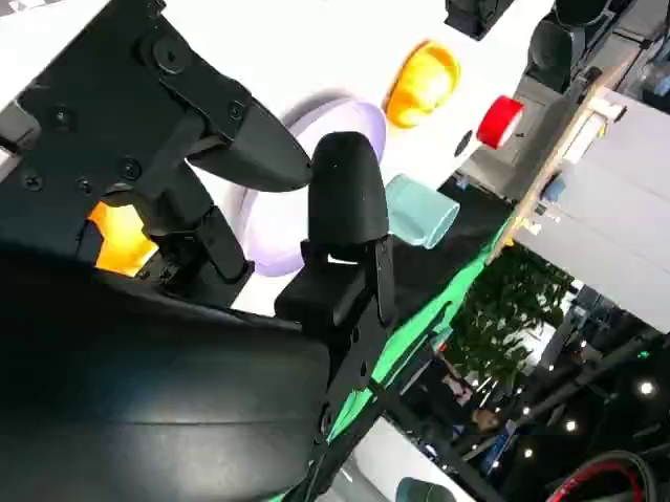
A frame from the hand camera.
Calculate the distance from the spot at pixel column 636, row 470 to the plate at column 267, row 224.
431 cm
Checking: how far is the spot at pixel column 372, row 66 from the spot at pixel column 632, row 462?
433 cm
For this image, is the plate at column 267, row 224 less than 17 cm away from the camera? Write 1 for yes and 0 for no.
0
100 cm — is the spot at pixel column 553, row 186 closer than that to the camera? Write 1 for yes and 0 for no.
0
Tell me which of the spot at pixel column 385, row 137 and the spot at pixel column 646, row 179 is more distant from the lens.
the spot at pixel column 646, row 179
What's the as-the-crow-flies distance from the spot at pixel column 553, row 186 to the spot at pixel column 364, row 451?
167 cm
How far does the spot at pixel column 364, row 451 lie from the point of view of this shot?
175 cm
hey which is further back, the spot at pixel column 372, row 66 or the spot at pixel column 632, row 462
the spot at pixel column 632, row 462
